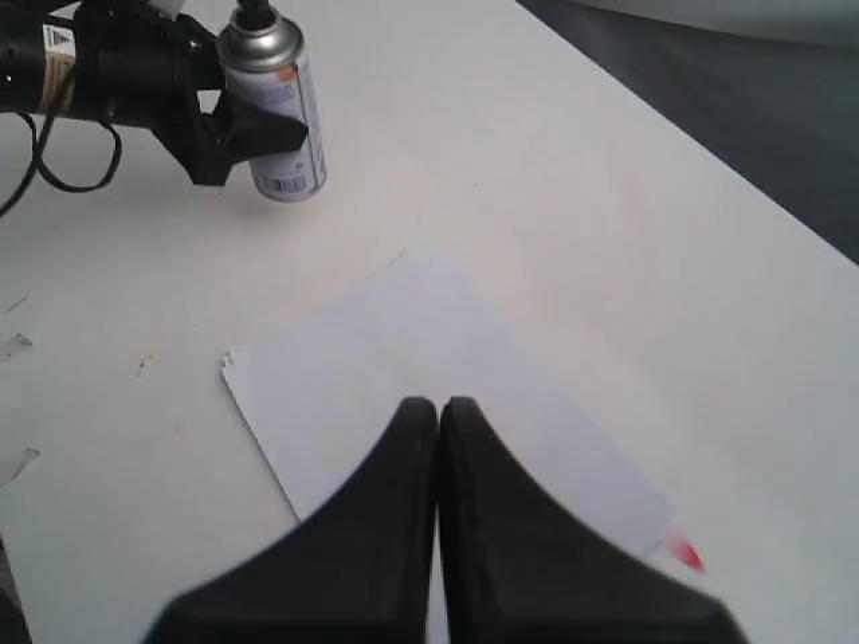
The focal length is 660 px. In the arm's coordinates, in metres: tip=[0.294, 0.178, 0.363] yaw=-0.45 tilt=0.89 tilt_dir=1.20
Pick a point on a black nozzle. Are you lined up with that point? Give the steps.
Black nozzle: pixel (255, 20)
Going straight down, the gripper lands at: (467, 633)
Offset right in the image ~ -0.140 m
Offset up in the image ~ 0.379 m
Image right, in the arm's axes = (cos(yaw), sin(yaw)) = (cos(-0.45), sin(-0.45)) = (0.900, -0.435)
Image up, in the arm's axes = (-sin(yaw), cos(yaw)) = (0.435, 0.900)
Move = offset right * image right + offset up * image up = -0.140 * (0.900, -0.435) + 0.379 * (0.435, 0.900) = (0.039, 0.402) m
Target = tip + move = (0.294, 0.178) + (0.039, 0.402) = (0.333, 0.580) m
Length of the move = sqrt(0.039**2 + 0.402**2) = 0.404 m
Lined up (within 0.02 m)? 0.404 >= 0.02, so no
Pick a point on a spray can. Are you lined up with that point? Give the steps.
Spray can: pixel (261, 46)
Going straight down, the gripper lands at: (467, 633)
Offset right in the image ~ -0.138 m
Offset up in the image ~ 0.365 m
Image right, in the arm's axes = (cos(yaw), sin(yaw)) = (cos(-0.45), sin(-0.45)) = (0.900, -0.435)
Image up, in the arm's axes = (-sin(yaw), cos(yaw)) = (0.435, 0.900)
Move = offset right * image right + offset up * image up = -0.138 * (0.900, -0.435) + 0.365 * (0.435, 0.900) = (0.035, 0.389) m
Target = tip + move = (0.294, 0.178) + (0.035, 0.389) = (0.329, 0.567) m
Length of the move = sqrt(0.035**2 + 0.389**2) = 0.391 m
Lined up (within 0.02 m)? 0.391 >= 0.02, so no
